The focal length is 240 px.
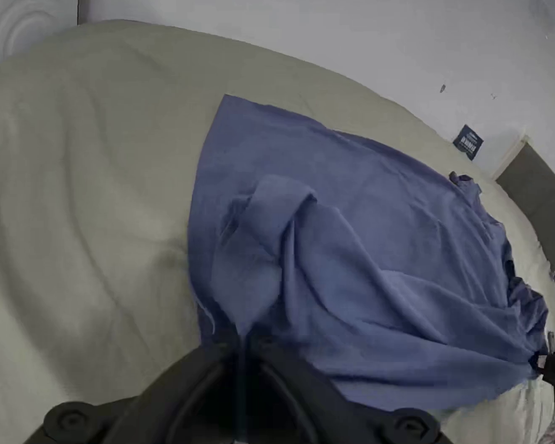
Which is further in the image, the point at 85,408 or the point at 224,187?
the point at 224,187

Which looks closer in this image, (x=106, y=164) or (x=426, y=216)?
(x=106, y=164)

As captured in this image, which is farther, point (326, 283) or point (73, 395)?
point (326, 283)

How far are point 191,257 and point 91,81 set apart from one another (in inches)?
12.31

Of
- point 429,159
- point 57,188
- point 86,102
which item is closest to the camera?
point 57,188

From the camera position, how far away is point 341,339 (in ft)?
0.454

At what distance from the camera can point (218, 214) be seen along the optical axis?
16.3cm

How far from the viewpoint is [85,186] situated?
136 mm

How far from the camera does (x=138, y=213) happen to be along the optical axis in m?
0.141

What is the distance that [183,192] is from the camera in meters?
0.165

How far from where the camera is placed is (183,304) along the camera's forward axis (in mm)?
119

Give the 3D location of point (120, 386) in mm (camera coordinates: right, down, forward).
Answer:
(-74, 81, 80)

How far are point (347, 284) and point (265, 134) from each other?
17.7cm

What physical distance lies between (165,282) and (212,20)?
1001 mm

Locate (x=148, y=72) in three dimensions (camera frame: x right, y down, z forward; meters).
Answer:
(-0.187, -0.230, 0.278)

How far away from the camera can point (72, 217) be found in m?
0.119

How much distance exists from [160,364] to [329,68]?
3.322 ft

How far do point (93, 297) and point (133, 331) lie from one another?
31mm

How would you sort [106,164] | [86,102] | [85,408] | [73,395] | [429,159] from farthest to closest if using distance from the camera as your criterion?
[429,159] → [86,102] → [106,164] → [73,395] → [85,408]

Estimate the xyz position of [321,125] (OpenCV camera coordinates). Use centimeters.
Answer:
(6.2, -12.9, 30.2)

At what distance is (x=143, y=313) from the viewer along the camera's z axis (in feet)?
0.351

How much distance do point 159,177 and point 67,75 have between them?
0.303 meters

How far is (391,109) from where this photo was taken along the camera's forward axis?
2.193 feet
